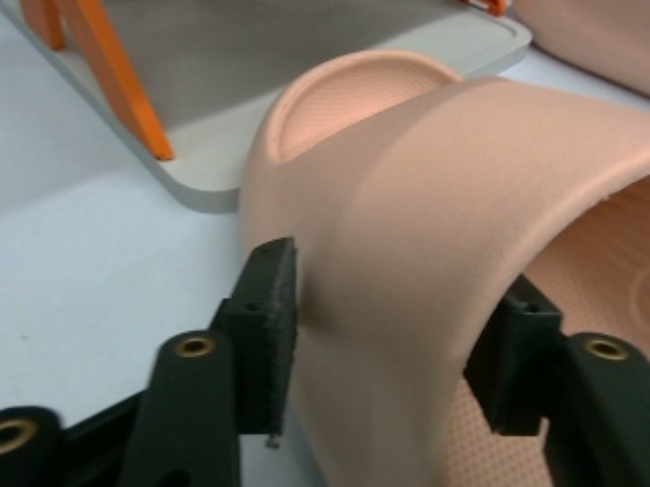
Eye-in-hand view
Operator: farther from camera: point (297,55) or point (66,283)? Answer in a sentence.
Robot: Between point (66,283) and point (297,55), the one that lies farther from the camera is point (297,55).
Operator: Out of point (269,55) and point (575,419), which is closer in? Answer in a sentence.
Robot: In the depth comparison of point (269,55) and point (575,419), the closer one is point (575,419).
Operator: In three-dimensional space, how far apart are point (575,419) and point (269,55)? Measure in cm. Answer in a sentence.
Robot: The real-world distance between point (575,419) and point (269,55) is approximately 22.7cm.
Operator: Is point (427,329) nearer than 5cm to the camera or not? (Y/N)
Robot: N
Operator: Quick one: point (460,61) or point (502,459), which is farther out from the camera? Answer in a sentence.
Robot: Out of point (502,459) and point (460,61), the one further from the camera is point (460,61).
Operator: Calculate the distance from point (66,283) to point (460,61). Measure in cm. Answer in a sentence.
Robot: Between point (66,283) and point (460,61), the distance is 22.0cm.
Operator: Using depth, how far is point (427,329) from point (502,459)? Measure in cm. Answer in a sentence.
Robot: The vector from point (427,329) to point (502,459) has a length of 5.6cm.
